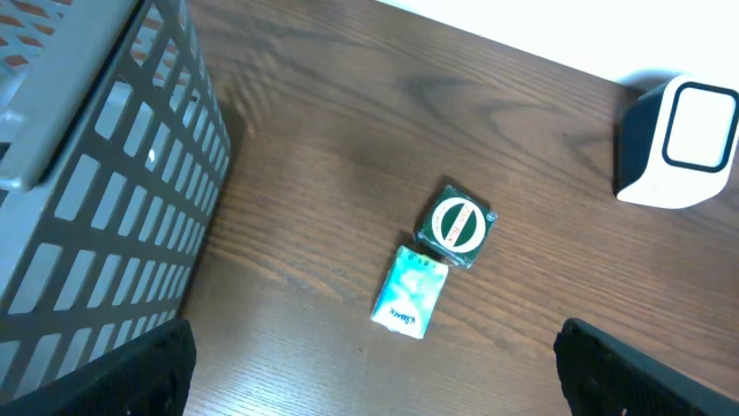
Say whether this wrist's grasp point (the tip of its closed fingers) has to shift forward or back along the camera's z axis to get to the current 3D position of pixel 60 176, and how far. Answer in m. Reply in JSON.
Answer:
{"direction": "forward", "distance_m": 0.027}

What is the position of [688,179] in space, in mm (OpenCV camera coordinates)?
(323, -29, 379)

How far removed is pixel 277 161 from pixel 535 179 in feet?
0.948

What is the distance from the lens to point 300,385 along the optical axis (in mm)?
353

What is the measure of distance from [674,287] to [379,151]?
0.364 metres

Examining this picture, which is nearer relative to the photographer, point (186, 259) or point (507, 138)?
point (186, 259)

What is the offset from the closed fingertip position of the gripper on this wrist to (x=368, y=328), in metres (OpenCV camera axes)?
(-0.003, 0.086, 0.276)

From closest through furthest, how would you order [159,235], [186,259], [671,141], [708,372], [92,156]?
[92,156], [159,235], [186,259], [671,141], [708,372]

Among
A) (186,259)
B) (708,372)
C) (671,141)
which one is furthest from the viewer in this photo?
(708,372)

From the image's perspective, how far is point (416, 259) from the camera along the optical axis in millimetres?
359

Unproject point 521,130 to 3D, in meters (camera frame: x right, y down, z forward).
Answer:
(0.175, -0.092, 0.441)

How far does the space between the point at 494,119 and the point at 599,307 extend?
0.238m

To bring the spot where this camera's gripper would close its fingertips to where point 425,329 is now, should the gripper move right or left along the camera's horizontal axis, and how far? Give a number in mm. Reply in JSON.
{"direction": "right", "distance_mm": 50}

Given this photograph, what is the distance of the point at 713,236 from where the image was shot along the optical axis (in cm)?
43.5

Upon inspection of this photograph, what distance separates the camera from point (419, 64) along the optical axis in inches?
17.57

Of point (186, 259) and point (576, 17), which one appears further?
point (576, 17)

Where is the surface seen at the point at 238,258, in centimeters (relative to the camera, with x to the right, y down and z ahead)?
(-13.4, 5.0, 37.4)

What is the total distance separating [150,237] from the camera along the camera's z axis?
9.17 inches

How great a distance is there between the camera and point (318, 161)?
0.406m

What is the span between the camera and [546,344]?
0.386m

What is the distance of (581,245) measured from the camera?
415 mm

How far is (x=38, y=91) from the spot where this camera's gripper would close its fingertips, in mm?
123

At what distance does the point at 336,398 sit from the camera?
0.354 m

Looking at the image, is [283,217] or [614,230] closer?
[283,217]

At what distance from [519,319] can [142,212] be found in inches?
13.90

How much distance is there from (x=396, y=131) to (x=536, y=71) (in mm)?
198

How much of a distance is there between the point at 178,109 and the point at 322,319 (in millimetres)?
233
